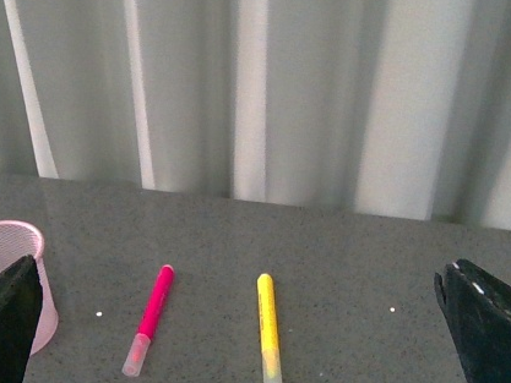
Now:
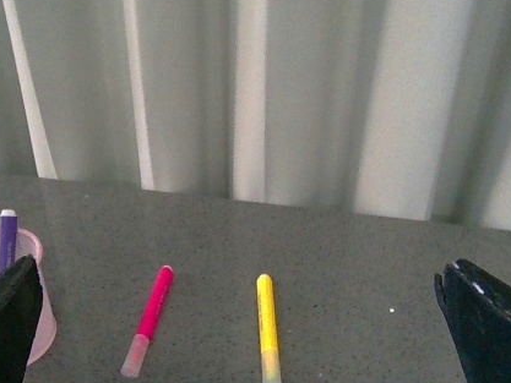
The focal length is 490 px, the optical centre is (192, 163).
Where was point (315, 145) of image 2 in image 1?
[316, 144]
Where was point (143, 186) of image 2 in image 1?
[144, 185]
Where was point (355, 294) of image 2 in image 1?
[356, 293]
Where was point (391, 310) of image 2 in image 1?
[392, 309]
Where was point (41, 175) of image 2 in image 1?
[41, 174]
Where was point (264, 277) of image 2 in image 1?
[264, 276]
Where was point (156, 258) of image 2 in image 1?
[157, 258]
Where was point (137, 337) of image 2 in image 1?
[138, 336]
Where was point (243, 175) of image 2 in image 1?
[244, 175]
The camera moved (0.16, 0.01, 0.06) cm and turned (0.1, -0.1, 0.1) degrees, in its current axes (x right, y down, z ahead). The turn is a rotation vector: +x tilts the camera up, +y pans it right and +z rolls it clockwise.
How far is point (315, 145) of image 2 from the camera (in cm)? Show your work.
In image 1: (316, 144)
Lens distortion: small
With the camera's turn undone = (316, 144) rotated by (-0.1, 0.1, -0.1) degrees = (317, 145)
Parallax in x = 317 − 315 = 2 px, too small to triangulate
Estimated depth ≈ 61.5 cm
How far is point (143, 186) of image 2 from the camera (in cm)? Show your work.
In image 1: (144, 185)
Lens distortion: small
With the camera's turn undone = (144, 185) rotated by (-0.1, 0.1, -0.1) degrees = (145, 186)
Parallax in x = 145 − 143 = 2 px, too small to triangulate
Estimated depth ≈ 70.9 cm
